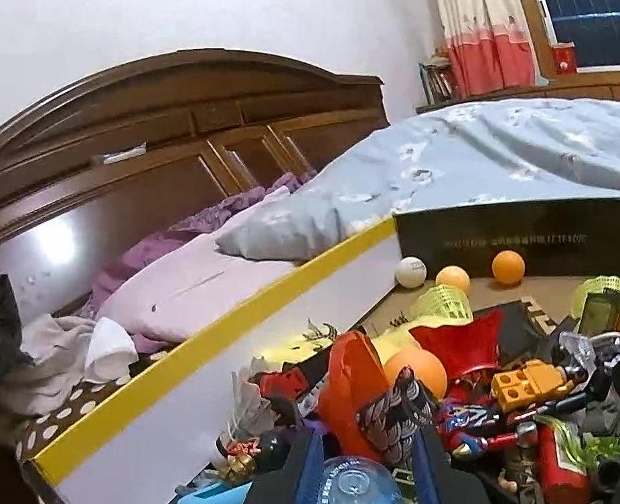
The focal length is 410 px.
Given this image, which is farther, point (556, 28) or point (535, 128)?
point (556, 28)

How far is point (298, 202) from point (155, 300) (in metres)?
0.329

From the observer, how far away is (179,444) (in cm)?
25.6

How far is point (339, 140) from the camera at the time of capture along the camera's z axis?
1559mm

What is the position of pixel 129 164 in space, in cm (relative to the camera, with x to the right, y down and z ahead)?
(-45.4, -23.4, 95.7)

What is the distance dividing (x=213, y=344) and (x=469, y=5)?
2606 millimetres

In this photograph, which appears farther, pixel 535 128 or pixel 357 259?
pixel 535 128

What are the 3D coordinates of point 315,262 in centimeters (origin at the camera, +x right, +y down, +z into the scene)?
(0.5, 1.0, 41.2)

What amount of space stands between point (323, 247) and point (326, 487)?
1.880 feet

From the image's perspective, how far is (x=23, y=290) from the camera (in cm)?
66.6

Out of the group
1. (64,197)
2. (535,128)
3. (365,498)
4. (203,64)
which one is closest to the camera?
(365,498)

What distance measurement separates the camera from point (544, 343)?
204 mm

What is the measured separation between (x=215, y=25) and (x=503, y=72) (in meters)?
1.656

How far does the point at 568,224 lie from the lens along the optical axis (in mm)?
406

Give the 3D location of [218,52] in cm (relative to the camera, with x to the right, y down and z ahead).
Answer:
(-31.4, -66.4, 122.7)

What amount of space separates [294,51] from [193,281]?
1283 mm

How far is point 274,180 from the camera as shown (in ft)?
4.029

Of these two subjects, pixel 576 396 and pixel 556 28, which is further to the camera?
pixel 556 28

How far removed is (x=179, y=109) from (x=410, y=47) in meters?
1.883

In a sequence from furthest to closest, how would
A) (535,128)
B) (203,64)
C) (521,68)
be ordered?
(521,68) → (203,64) → (535,128)

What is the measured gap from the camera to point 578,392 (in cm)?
13.7

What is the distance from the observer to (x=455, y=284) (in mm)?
428

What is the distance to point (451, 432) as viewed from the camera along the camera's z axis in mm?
138
